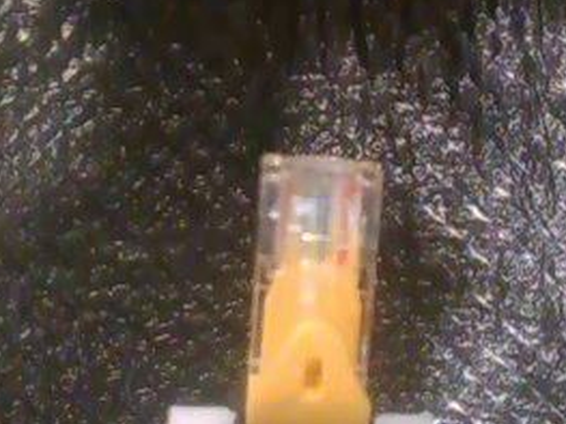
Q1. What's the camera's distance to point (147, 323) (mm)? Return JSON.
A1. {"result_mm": 373}

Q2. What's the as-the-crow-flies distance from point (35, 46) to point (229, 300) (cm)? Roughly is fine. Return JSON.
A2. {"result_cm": 9}

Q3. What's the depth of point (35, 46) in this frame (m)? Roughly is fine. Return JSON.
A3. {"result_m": 0.37}

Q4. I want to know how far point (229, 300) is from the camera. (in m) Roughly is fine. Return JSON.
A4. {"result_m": 0.37}

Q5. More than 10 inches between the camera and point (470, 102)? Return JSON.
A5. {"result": true}

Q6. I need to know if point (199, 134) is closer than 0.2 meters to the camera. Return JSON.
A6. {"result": false}

